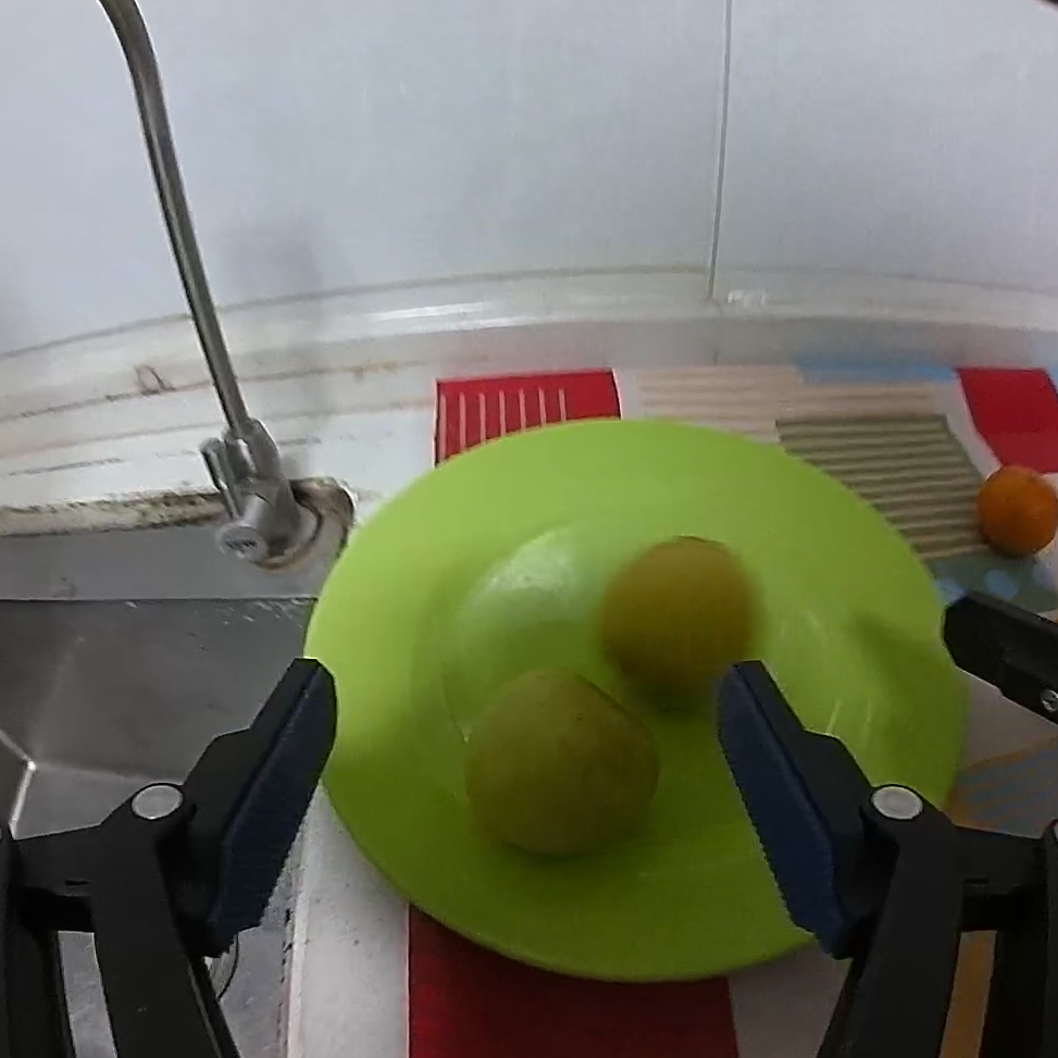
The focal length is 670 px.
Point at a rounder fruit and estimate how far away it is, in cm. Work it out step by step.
Pixel: (679, 619)
Opposite edges: (620, 670), (740, 562)
Size in pixels = √((740 - 620)² + (670 - 562)²) = 161 px
Physical size ≈ 4.8 cm
Distance = focal length × physical size / size in pixels = 670 × 4.8 / 161 = 20.0 cm
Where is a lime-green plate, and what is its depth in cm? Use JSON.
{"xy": [807, 521], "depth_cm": 24.6}
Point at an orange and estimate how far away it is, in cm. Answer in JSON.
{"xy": [1016, 510], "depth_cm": 23.1}
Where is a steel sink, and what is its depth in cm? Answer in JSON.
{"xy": [24, 695], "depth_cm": 23.4}
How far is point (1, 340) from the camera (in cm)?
30.7
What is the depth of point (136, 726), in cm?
22.7
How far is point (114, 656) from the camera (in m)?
0.252
